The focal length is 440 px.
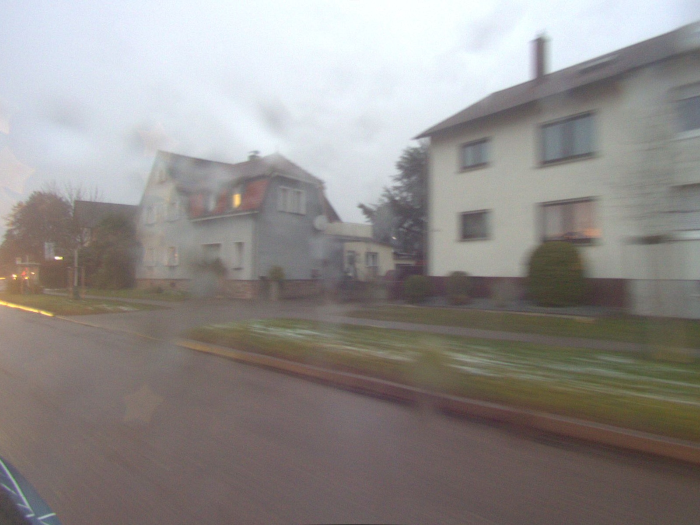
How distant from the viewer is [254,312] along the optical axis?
1661 cm

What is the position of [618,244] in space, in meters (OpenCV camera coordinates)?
(8.25, -0.53, 13.28)

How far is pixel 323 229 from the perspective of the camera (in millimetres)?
26088

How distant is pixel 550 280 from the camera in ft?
41.6

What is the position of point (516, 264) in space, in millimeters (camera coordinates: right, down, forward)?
(6078, 58, 15848)

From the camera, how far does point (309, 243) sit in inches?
1024

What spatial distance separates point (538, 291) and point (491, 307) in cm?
151

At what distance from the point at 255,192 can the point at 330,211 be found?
203 inches

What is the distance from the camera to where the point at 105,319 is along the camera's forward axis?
48.7 ft

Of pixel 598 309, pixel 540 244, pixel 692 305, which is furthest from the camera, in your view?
pixel 540 244

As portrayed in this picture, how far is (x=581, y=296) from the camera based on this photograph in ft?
41.6

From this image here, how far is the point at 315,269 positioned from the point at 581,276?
53.5ft

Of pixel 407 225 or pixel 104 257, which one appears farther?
pixel 407 225

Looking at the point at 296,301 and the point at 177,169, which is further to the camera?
the point at 177,169

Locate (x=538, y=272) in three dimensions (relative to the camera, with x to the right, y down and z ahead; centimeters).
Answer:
(565, 30, 1300)

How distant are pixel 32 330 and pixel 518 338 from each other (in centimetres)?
1250

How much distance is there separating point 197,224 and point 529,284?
66.4ft

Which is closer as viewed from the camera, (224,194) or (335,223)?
(224,194)

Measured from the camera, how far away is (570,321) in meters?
11.2

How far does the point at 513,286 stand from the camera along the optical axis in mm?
15926

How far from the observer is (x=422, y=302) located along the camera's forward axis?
16.2 metres

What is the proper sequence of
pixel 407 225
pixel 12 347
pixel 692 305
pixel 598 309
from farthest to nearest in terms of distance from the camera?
pixel 407 225
pixel 692 305
pixel 598 309
pixel 12 347

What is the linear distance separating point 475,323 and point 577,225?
5.53 m
